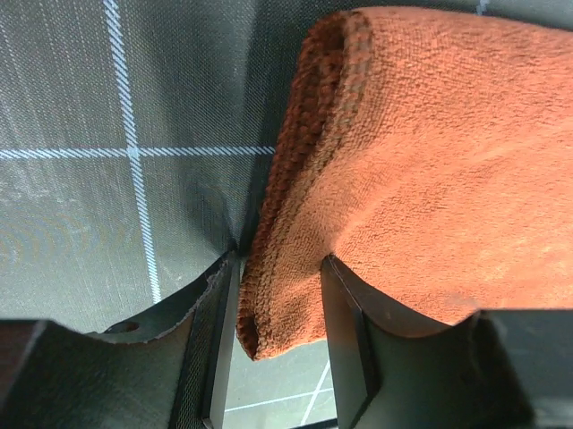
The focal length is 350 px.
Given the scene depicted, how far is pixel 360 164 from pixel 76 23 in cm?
8.5

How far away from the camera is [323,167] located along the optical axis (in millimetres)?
107

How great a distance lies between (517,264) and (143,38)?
0.666 ft

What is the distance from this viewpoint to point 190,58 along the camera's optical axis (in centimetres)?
9.6

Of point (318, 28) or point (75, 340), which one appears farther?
point (318, 28)

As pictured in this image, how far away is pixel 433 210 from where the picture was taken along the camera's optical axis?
14.5cm

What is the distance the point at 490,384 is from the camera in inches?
1.36

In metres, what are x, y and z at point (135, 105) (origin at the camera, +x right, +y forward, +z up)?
(-0.043, 0.100, 0.032)

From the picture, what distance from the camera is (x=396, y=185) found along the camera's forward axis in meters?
0.13

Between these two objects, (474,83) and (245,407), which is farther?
(245,407)

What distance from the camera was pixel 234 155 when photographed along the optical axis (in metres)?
0.12

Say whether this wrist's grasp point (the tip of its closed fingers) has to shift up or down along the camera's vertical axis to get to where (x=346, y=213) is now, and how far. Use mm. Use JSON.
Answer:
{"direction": "up", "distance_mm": 19}

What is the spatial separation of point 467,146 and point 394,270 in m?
0.07

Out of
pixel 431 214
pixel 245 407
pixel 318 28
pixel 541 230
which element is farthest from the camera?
pixel 245 407

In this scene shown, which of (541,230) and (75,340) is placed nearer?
(75,340)

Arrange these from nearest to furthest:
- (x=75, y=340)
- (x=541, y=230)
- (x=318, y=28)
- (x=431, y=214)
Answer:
(x=75, y=340)
(x=318, y=28)
(x=431, y=214)
(x=541, y=230)

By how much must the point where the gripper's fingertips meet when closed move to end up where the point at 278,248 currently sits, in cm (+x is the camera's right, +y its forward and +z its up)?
(0.0, -2.3, 0.7)

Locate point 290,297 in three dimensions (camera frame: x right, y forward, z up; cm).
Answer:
(0.1, 14.6, -3.4)

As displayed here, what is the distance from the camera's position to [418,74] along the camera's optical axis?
0.310ft

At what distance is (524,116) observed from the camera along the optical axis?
0.11 meters

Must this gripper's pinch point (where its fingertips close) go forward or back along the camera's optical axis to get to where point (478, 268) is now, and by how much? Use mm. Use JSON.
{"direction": "forward", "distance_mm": 33}

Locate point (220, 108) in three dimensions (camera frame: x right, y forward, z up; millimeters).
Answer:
(-20, 107, 33)

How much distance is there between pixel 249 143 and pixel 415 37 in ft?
0.19

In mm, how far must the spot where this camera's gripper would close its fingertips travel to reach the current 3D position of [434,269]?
80

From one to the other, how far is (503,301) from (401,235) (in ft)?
0.36

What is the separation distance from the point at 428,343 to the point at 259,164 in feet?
0.30

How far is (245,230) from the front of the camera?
0.468 feet
